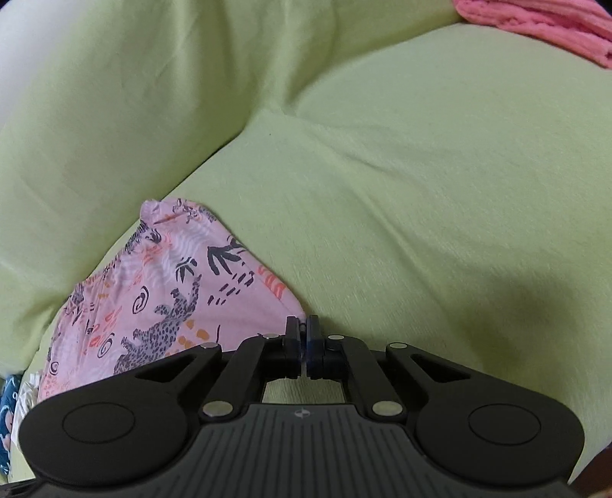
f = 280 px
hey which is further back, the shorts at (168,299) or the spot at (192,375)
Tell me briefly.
The shorts at (168,299) is the farther one.
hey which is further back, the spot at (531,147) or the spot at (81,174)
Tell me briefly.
The spot at (81,174) is the farther one.
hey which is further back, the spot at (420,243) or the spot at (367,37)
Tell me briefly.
The spot at (367,37) is the farther one.
